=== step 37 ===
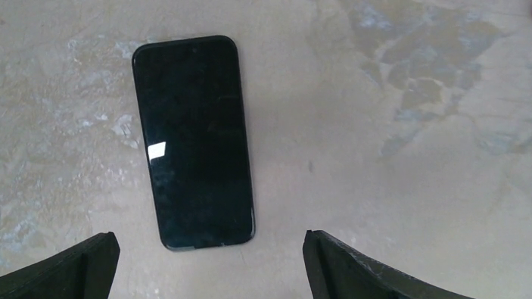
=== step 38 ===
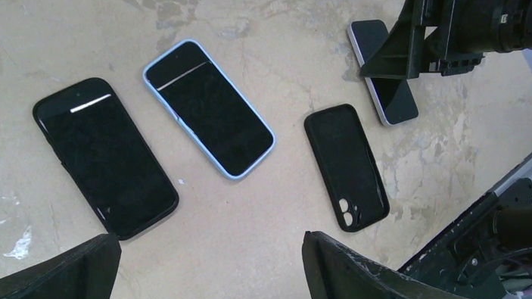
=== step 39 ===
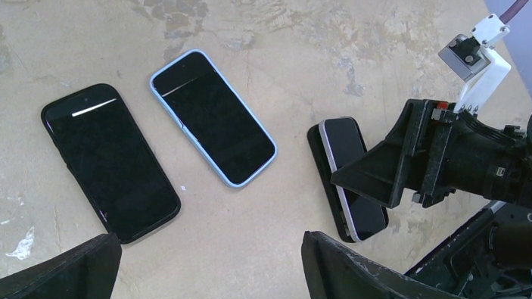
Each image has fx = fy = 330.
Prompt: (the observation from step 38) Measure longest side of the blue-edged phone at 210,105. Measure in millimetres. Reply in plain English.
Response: The physical length of the blue-edged phone at 210,105 comes to roughly 152 mm.

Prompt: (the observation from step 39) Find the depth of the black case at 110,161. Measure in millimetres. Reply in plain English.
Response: Relative to the camera, the black case at 110,161 sits at a depth of 312 mm.

